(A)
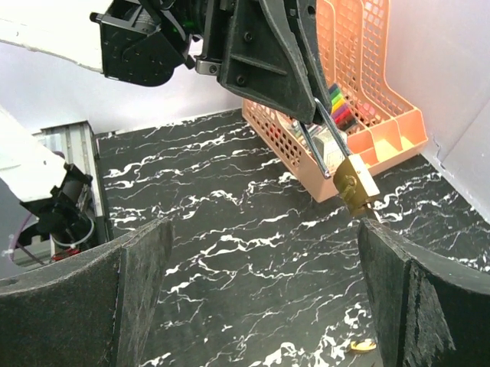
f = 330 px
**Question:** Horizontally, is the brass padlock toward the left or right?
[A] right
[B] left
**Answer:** [A]

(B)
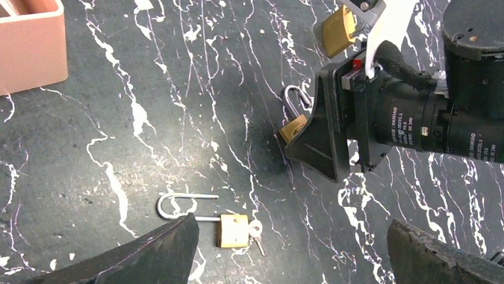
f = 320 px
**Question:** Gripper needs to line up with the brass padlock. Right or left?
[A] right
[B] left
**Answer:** [A]

